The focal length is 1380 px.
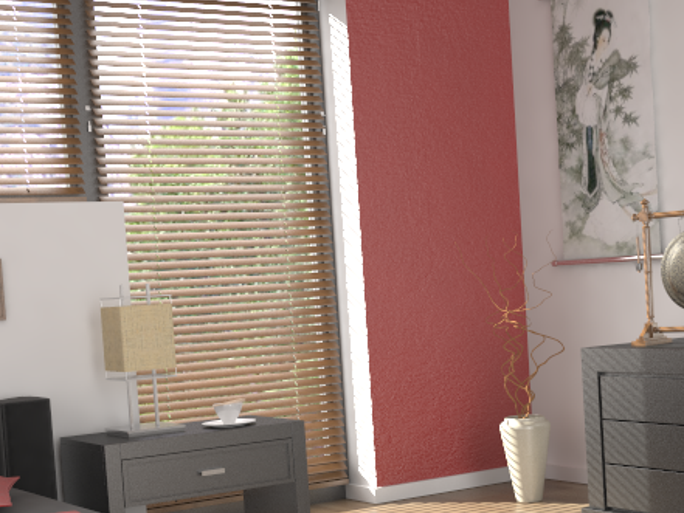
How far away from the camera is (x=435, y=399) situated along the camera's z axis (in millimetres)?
5559

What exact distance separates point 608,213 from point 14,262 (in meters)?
2.22

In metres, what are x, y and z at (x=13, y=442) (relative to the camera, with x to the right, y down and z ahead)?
(-1.03, 0.59, 4.39)

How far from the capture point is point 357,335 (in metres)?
5.47

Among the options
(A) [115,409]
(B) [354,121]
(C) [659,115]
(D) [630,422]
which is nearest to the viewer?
(D) [630,422]

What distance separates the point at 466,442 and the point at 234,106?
1.64 metres

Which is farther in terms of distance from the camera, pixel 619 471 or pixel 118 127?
pixel 118 127

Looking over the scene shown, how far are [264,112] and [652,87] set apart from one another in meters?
1.51

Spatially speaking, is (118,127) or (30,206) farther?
(118,127)

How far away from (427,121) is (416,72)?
0.66 feet

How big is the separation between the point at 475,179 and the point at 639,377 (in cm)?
153

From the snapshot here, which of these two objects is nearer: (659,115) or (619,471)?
(619,471)

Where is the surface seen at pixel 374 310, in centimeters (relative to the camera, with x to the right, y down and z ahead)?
(13, 21, 543)

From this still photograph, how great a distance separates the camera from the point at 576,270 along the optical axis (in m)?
5.52

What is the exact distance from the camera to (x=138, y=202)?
202 inches

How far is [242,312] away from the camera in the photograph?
5408mm

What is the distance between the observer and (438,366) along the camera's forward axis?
5.57 meters

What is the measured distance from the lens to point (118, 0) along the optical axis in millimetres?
5219

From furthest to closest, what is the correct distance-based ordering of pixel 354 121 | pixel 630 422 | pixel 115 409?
pixel 354 121 → pixel 115 409 → pixel 630 422

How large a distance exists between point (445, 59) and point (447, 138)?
320mm

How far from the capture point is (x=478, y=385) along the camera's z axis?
5.67 meters

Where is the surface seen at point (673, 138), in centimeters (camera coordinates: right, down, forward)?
(122, -44, 502)

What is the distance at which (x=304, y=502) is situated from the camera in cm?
462
